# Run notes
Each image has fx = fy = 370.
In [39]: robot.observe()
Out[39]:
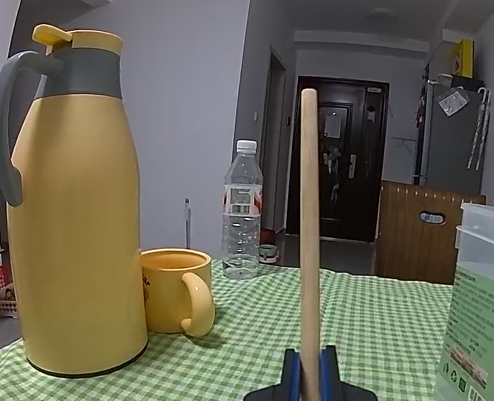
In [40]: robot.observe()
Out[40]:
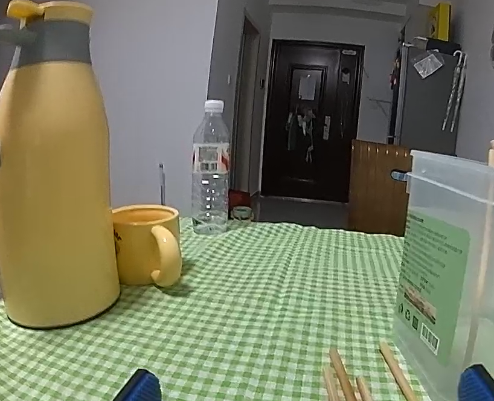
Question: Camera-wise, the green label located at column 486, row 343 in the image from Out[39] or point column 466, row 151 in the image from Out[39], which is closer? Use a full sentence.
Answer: Looking at the green label located at column 486, row 343 in the image from Out[39] and point column 466, row 151 in the image from Out[39], the camera sits closer to the green label located at column 486, row 343 in the image from Out[39].

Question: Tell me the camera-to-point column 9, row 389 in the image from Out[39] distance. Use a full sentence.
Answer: From where the picture was taken, point column 9, row 389 in the image from Out[39] is about 251 millimetres away.

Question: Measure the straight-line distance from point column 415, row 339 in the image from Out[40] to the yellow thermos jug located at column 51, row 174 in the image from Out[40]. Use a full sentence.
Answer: Going straight from point column 415, row 339 in the image from Out[40] to the yellow thermos jug located at column 51, row 174 in the image from Out[40] covers 347 millimetres.

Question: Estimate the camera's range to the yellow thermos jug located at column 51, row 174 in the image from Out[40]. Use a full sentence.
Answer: The camera is separated from the yellow thermos jug located at column 51, row 174 in the image from Out[40] by 303 millimetres.

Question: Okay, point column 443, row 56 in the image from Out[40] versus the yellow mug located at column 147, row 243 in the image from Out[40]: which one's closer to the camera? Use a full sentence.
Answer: When point column 443, row 56 in the image from Out[40] and the yellow mug located at column 147, row 243 in the image from Out[40] are compared by distance to the camera, the closer is the yellow mug located at column 147, row 243 in the image from Out[40].

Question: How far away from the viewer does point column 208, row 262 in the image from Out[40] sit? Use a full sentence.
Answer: Point column 208, row 262 in the image from Out[40] is at a depth of 508 millimetres.

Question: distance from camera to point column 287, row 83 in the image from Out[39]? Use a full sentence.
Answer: The camera sees point column 287, row 83 in the image from Out[39] at a depth of 4448 millimetres.

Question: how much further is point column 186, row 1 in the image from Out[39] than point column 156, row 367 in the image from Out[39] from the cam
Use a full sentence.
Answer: The depth of point column 186, row 1 in the image from Out[39] exceeds that of point column 156, row 367 in the image from Out[39] by 2475 millimetres.

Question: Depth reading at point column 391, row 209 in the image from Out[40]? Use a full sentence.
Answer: From where the picture was taken, point column 391, row 209 in the image from Out[40] is about 1279 millimetres away.

